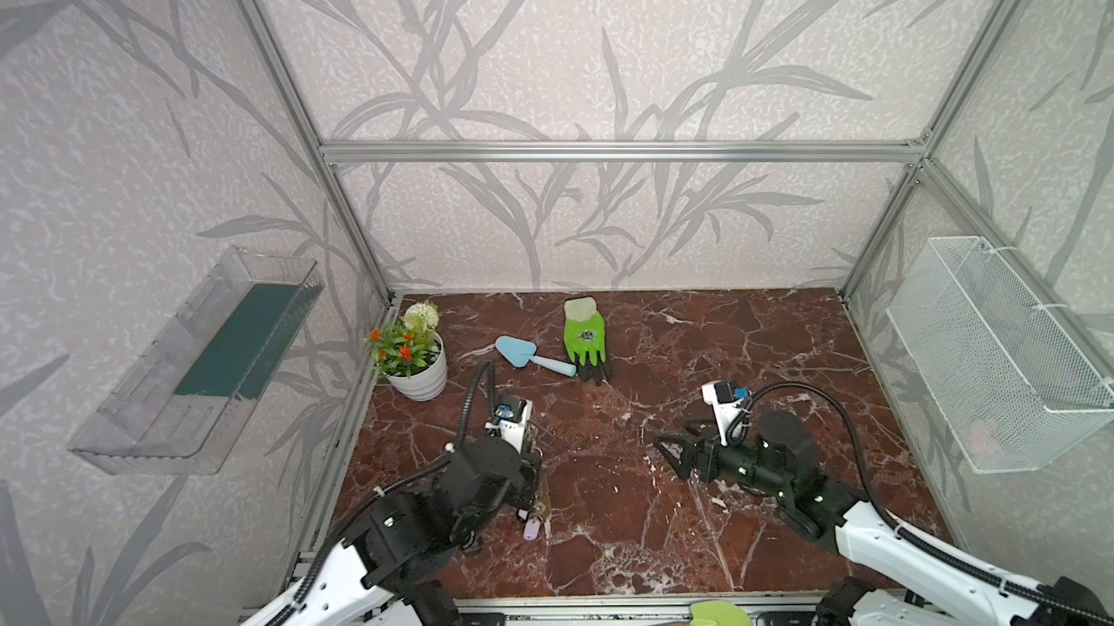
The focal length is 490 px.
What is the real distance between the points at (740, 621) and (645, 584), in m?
0.156
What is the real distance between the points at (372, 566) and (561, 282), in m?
0.879
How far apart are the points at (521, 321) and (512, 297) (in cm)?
9.1
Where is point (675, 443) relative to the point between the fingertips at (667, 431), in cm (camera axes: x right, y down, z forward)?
-0.2, -0.1, -9.1
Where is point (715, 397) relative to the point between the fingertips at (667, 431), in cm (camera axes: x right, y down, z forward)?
5.9, -6.4, -7.2
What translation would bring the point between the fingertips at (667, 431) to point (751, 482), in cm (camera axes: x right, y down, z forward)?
10.4, 5.2, -9.9
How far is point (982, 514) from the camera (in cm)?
85.6
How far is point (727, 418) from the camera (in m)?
0.712
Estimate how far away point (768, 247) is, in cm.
117.9
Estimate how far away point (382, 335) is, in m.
0.905
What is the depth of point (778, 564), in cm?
82.4
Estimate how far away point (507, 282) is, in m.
1.258
